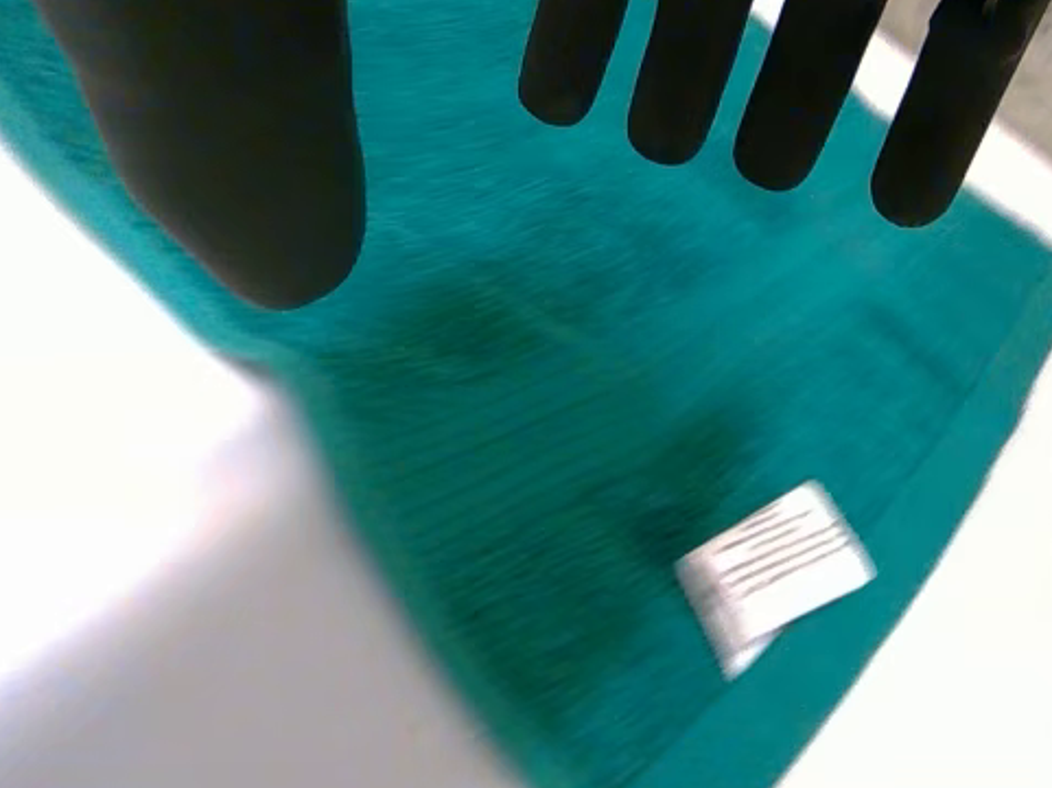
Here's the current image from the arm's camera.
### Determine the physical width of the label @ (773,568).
about 2.6 centimeters

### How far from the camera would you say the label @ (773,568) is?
about 20.9 centimeters

